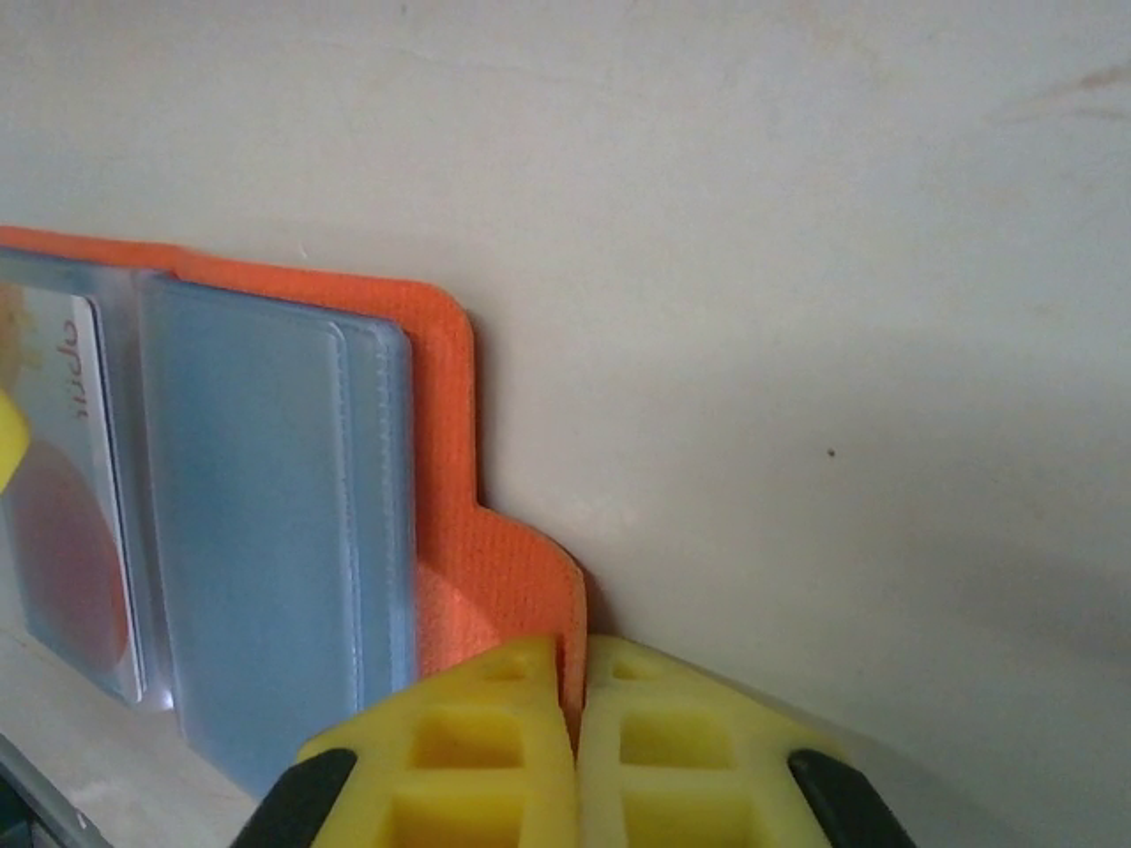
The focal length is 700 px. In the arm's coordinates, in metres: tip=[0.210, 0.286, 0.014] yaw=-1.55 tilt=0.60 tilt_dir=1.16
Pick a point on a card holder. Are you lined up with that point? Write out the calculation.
Card holder: at (276, 401)
Spot straight below the gripper: (581, 663)
Error right in the picture ≈ -0.042 m
Error up in the picture ≈ 0.035 m
Picture right, in the arm's axes = (cos(yaw), sin(yaw)) = (cos(-1.55), sin(-1.55)) = (0.021, -1.000)
Picture up, in the arm's axes = (-sin(yaw), cos(yaw)) = (1.000, 0.021)
Move = error right * picture right + error up * picture up = -0.042 * (0.021, -1.000) + 0.035 * (1.000, 0.021) = (0.034, 0.043) m
Target = tip + move = (0.210, 0.286) + (0.034, 0.043) = (0.244, 0.329) m
Distance to move = sqrt(0.034^2 + 0.043^2) = 0.055 m
Lined up (within 0.02 m)? 0.055 >= 0.02, so no
